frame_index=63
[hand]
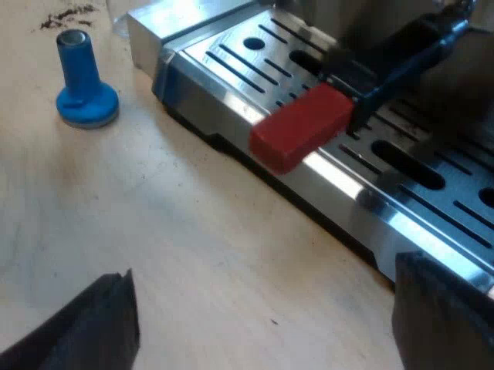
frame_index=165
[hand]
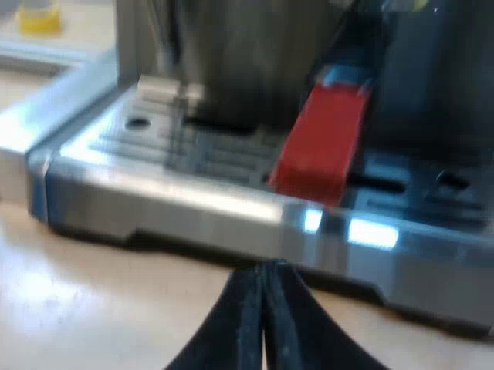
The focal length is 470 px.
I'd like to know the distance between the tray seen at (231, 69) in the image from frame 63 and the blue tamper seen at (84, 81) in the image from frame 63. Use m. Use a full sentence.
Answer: Measured point to point, the tray seen at (231, 69) in the image from frame 63 and the blue tamper seen at (84, 81) in the image from frame 63 are 0.119 meters apart.
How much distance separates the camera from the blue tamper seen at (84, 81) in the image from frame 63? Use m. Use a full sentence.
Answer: The camera depth at the blue tamper seen at (84, 81) in the image from frame 63 is 0.380 meters.
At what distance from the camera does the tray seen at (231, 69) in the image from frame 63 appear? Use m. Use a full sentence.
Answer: Seen from the camera, the tray seen at (231, 69) in the image from frame 63 lies at a depth of 0.382 meters.
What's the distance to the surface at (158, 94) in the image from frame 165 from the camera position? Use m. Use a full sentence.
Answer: Seen from the camera, the surface at (158, 94) in the image from frame 165 lies at a depth of 0.389 meters.
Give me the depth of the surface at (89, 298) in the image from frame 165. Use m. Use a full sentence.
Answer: The estimated depth of the surface at (89, 298) in the image from frame 165 from the camera is 0.293 meters.
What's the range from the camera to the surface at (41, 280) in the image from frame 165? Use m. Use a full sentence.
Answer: The distance from the camera to the surface at (41, 280) in the image from frame 165 is 0.303 meters.
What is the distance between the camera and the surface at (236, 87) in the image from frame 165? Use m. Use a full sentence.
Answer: From where the picture was taken, the surface at (236, 87) in the image from frame 165 is about 0.378 meters away.
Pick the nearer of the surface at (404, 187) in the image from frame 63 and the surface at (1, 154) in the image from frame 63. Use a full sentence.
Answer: Between the surface at (404, 187) in the image from frame 63 and the surface at (1, 154) in the image from frame 63, the lens is nearest to the surface at (404, 187) in the image from frame 63.
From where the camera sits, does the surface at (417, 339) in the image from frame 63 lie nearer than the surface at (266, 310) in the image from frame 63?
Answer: Yes.
